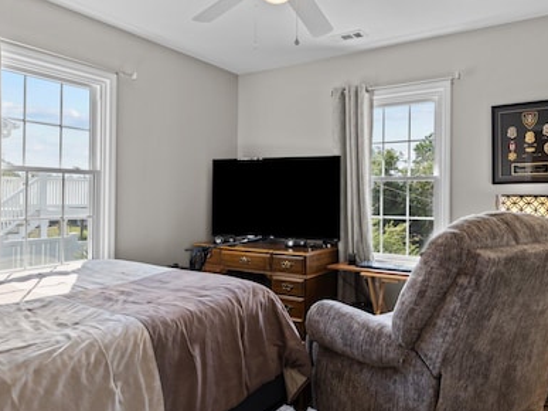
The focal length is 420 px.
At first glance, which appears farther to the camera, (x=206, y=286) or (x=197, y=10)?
(x=197, y=10)

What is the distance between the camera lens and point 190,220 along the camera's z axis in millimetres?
4118

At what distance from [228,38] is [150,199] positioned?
60.8 inches

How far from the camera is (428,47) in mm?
3423

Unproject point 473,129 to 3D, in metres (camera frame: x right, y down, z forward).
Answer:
(1.61, -0.61, 3.20)

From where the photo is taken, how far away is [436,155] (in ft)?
11.2

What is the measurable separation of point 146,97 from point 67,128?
0.72 meters

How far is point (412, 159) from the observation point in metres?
3.56

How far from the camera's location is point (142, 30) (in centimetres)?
348

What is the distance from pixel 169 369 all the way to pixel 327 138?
286 centimetres

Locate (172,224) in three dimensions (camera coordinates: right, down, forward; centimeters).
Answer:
(-92, 18, 393)

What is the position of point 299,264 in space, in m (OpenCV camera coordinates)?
(0.22, 0.47, 3.34)

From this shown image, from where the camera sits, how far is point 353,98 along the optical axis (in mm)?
3668

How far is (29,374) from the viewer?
129cm

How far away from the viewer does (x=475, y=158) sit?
3.19 metres

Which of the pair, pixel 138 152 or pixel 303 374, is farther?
pixel 138 152

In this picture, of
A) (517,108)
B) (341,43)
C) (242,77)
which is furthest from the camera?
(242,77)

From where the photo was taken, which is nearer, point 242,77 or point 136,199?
point 136,199

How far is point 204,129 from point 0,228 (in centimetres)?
198

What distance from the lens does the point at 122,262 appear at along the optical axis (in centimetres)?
285

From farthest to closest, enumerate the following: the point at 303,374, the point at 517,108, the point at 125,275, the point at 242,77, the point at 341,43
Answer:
1. the point at 242,77
2. the point at 341,43
3. the point at 517,108
4. the point at 125,275
5. the point at 303,374

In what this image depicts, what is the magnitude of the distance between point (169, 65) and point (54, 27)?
1.02 metres

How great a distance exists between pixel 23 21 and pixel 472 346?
128 inches
